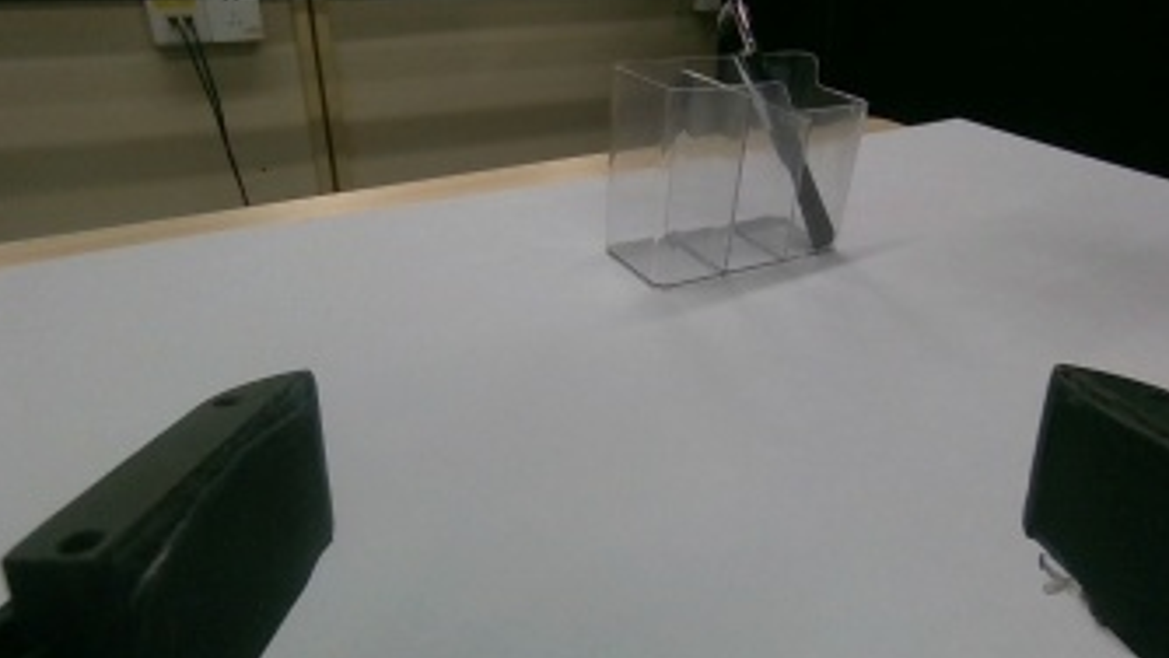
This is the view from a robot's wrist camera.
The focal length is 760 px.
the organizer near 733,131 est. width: 13 centimetres
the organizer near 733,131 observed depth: 36 centimetres
